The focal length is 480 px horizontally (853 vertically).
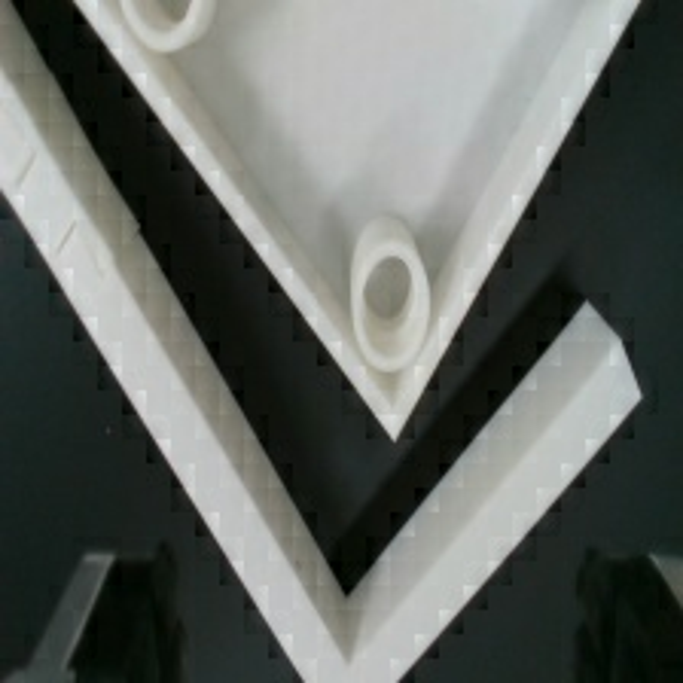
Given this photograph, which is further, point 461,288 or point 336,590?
point 336,590

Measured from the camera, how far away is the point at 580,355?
223mm

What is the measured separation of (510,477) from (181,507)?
0.162m

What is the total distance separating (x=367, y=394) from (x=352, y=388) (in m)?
0.026

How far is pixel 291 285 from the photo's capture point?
0.199 meters

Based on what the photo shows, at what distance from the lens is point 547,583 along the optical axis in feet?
0.874

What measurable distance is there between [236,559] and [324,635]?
0.047 m

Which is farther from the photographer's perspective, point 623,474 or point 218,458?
point 623,474

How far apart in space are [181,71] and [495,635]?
0.230 metres

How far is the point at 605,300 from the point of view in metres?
0.234

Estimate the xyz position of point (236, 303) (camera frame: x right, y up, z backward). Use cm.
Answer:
(-5.2, 0.9, -22.7)

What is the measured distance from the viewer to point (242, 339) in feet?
0.755

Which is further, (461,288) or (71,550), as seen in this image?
(71,550)

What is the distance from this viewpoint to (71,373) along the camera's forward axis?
0.231 m

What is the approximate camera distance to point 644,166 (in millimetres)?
223

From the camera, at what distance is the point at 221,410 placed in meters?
0.221

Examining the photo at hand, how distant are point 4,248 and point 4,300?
14 millimetres

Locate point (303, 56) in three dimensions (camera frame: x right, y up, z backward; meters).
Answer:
(-0.018, 0.067, -0.206)

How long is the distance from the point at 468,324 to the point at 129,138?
6.36 inches

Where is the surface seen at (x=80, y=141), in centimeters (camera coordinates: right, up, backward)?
(-11.2, 4.6, -20.4)

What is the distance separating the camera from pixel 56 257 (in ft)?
0.636
